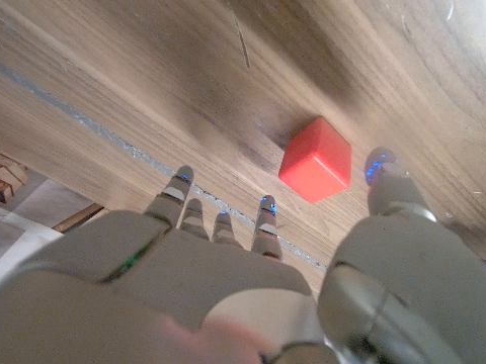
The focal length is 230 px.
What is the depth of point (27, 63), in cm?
21.9
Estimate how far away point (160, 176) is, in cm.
30.8
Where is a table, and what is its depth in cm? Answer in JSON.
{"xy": [142, 70], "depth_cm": 19.0}
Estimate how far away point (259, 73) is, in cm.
16.4
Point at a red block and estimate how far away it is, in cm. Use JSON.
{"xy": [316, 160], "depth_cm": 15.4}
